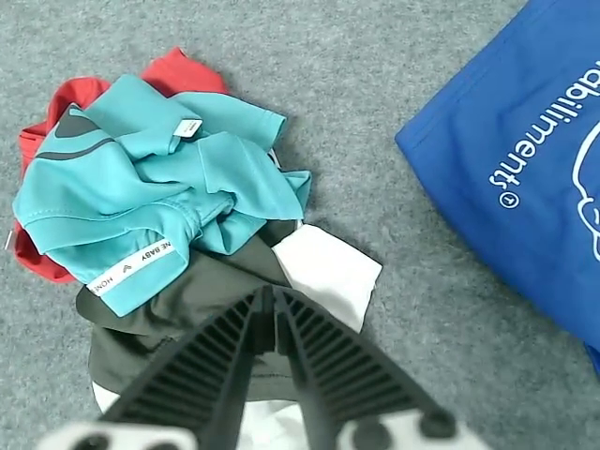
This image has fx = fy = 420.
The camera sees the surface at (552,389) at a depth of 276 mm.
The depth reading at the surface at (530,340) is 286 mm.
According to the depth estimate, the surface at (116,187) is 257 mm from the camera.
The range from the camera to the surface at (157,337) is 280 mm.
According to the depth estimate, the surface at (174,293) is 275 mm from the camera.
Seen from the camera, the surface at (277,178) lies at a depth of 287 mm.
